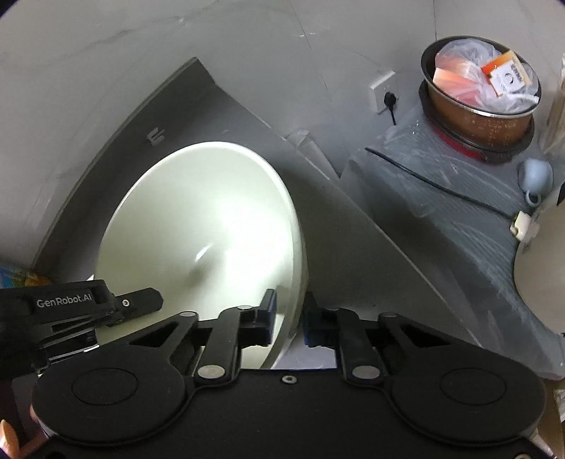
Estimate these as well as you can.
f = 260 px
Length of the straight line joining pixel (315, 361) and pixel (372, 210)? Give it in centimeters.
38.2cm
Tell me the distance from the viewpoint to pixel (315, 361). Give it in centimeters.
14.4cm
What's the distance between pixel (154, 106) and pixel (263, 224)? Give it in centimeters.
25.5cm
Between pixel (403, 401) and pixel (444, 269), what's the distance? Give it in centimeters.
42.3cm
Is the separation between pixel (263, 224) and the camera under 10cm?
nope
Which is closer to the camera if you compare pixel (444, 269) and pixel (154, 106)?
pixel (154, 106)
Can you tell how far pixel (403, 401) is from the camera? Give it in centimeters.
4.3cm
What's the depth of pixel (446, 198) in this frame? Give it in centimeters.
37.4cm
